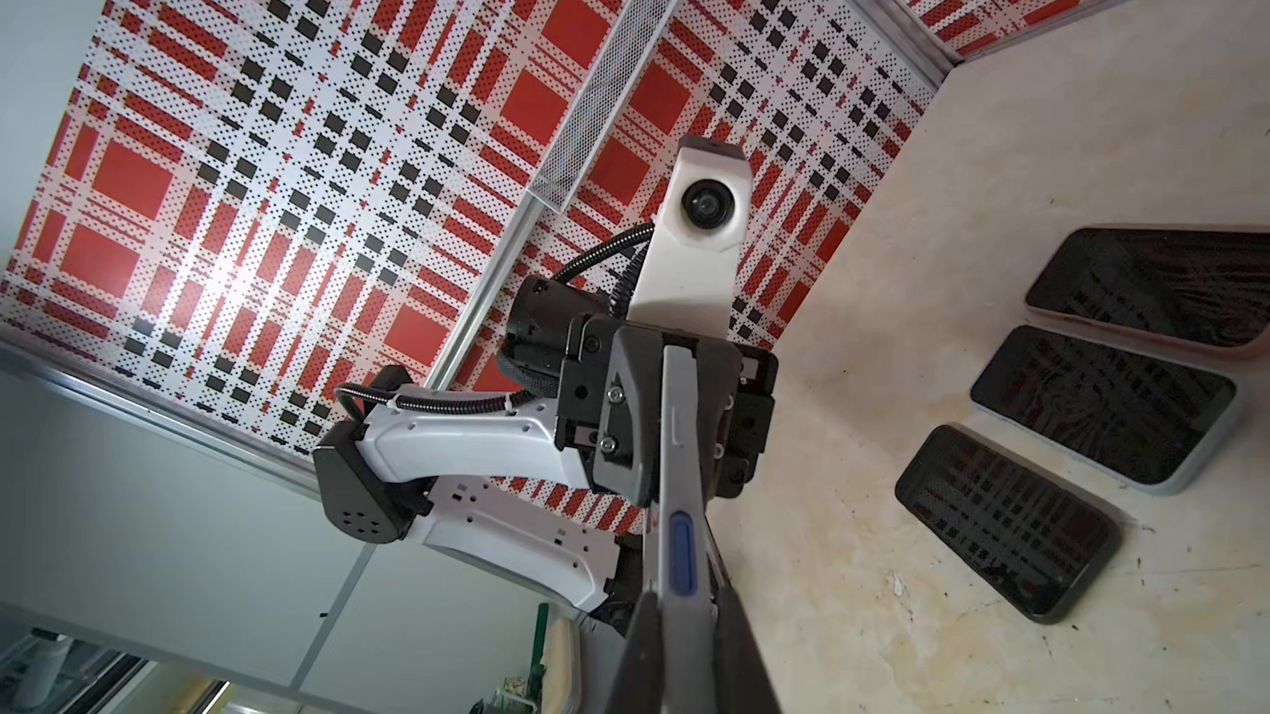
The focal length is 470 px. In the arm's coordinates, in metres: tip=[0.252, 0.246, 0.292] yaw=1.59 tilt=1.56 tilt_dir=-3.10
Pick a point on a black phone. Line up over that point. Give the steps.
Black phone: at (1213, 290)
Where the gripper would land: below the image
Gap right in the image ≈ 0.187 m
Gap up in the image ≈ 0.205 m
Image right, in the arm's axes = (cos(yaw), sin(yaw)) = (cos(1.59), sin(1.59)) = (-0.019, 1.000)
Image up, in the arm's axes = (-sin(yaw), cos(yaw)) = (-1.000, -0.019)
Move = gap right × image right + gap up × image up = 0.187 × (-0.019, 1.000) + 0.205 × (-1.000, -0.019) = (-0.209, 0.183) m
Goal = tip + move = (0.252, 0.246) + (-0.209, 0.183) = (0.043, 0.429) m
Length of the move = √((-0.209)² + 0.183²) = 0.278 m
Lined up to begin with (within 0.02 m)? 0.278 ≥ 0.02, so no
